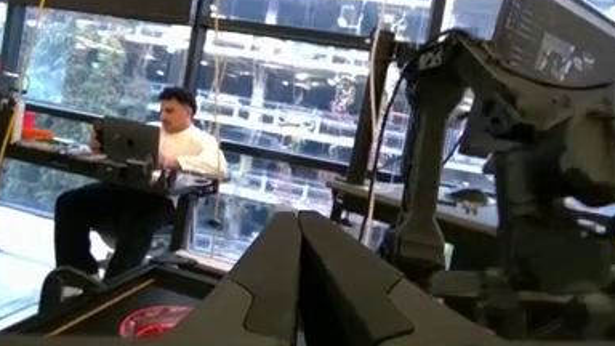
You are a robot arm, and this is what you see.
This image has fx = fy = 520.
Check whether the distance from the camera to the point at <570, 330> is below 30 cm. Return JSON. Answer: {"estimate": false}
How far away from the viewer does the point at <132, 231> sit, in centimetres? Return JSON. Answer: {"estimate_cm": 234}
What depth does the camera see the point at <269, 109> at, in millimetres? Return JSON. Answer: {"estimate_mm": 3162}
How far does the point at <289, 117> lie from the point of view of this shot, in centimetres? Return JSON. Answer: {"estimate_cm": 315}
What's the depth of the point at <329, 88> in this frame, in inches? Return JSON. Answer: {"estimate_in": 122}
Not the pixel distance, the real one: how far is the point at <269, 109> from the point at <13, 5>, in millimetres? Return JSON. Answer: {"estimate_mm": 1897}
